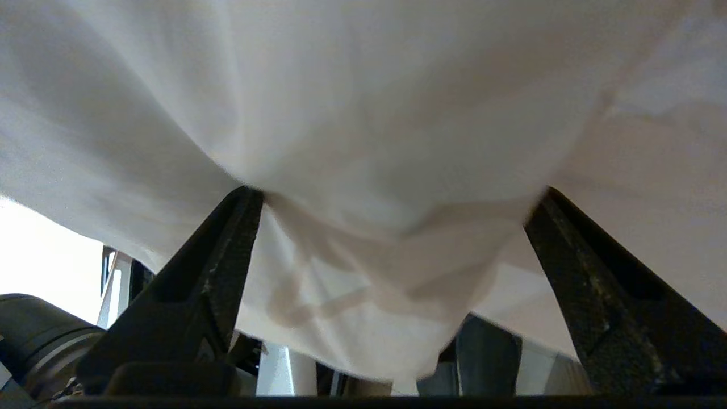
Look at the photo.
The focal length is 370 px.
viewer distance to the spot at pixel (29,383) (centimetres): 35.3
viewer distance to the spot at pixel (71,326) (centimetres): 42.0
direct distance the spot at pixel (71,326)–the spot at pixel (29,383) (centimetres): 7.6
